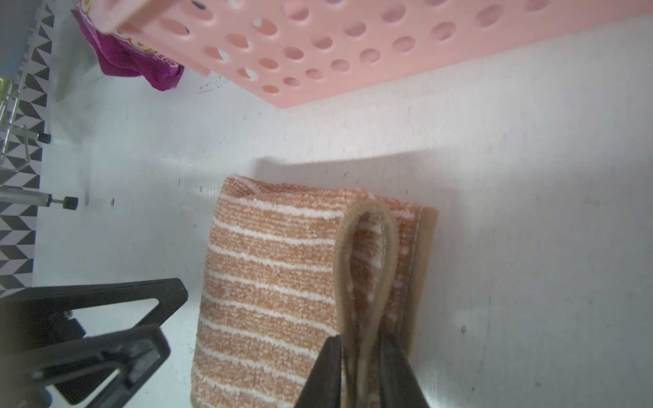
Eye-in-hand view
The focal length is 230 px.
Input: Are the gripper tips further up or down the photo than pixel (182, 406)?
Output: In the photo, the gripper tips appear further up.
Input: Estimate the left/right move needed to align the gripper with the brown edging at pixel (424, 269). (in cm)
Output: 3.2cm right, approximately.
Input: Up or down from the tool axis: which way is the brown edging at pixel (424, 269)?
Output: It's up in the gripper's frame.
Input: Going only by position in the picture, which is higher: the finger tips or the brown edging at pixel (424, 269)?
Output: In the picture, the brown edging at pixel (424, 269) appears higher than the finger tips.
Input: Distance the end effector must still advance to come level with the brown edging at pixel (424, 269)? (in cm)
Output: Something like 1.2cm.
